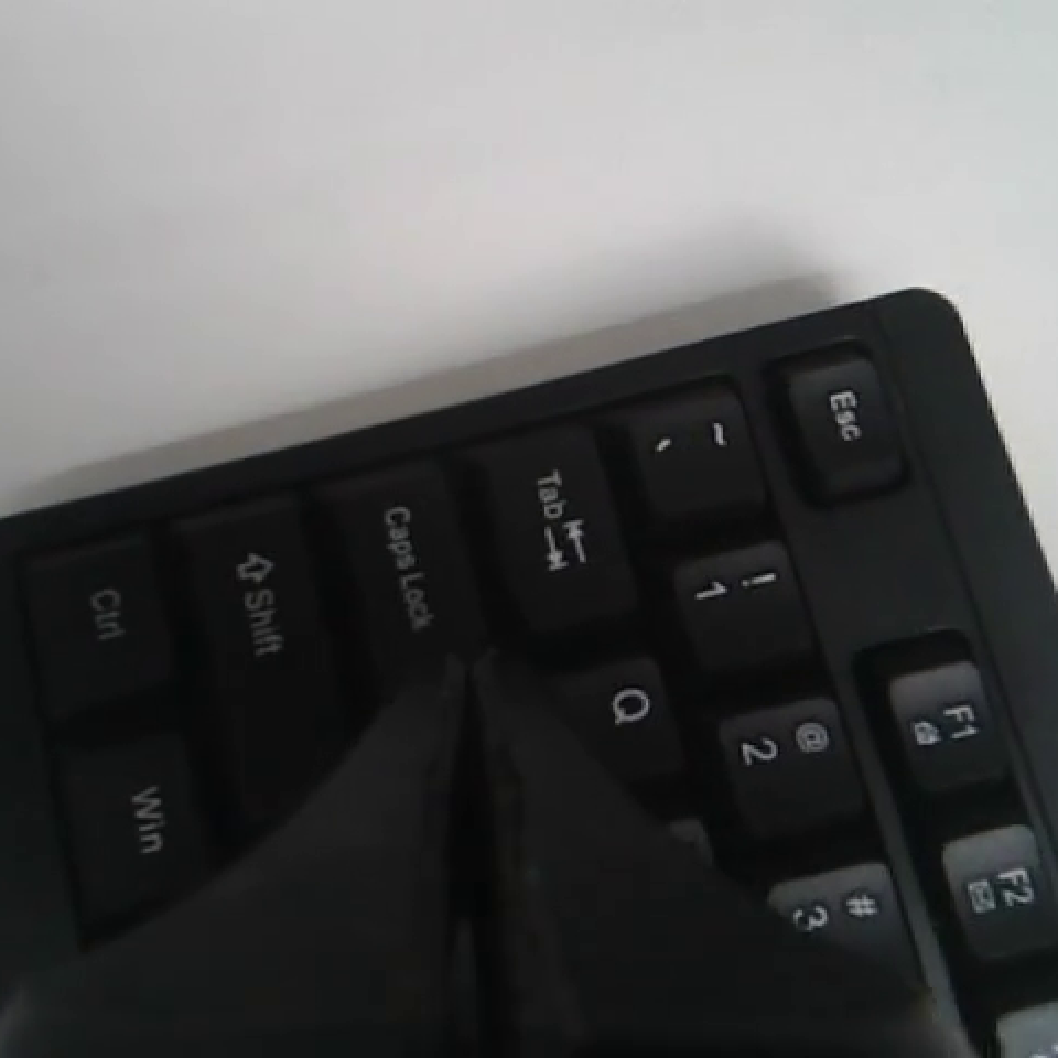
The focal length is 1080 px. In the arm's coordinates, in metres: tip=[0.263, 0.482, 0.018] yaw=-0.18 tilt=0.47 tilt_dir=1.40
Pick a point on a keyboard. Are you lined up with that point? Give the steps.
Keyboard: pixel (757, 549)
Going straight down, the gripper lands at: (462, 755)
Offset right in the image ≈ 0.035 m
Offset up in the image ≈ 0.028 m
Image right, in the arm's axes = (cos(yaw), sin(yaw)) = (cos(-0.18), sin(-0.18)) = (0.984, -0.179)
Image up, in the arm's axes = (-sin(yaw), cos(yaw)) = (0.179, 0.984)
Move = offset right · image right + offset up · image up = 0.035 · (0.984, -0.179) + 0.028 · (0.179, 0.984) = (0.039, 0.021) m
Goal = tip + move = (0.263, 0.482) + (0.039, 0.021) = (0.302, 0.503) m
Length of the move = √(0.039² + 0.021²) = 0.044 m
Lined up (within 0.02 m)? 0.044 ≥ 0.02, so no
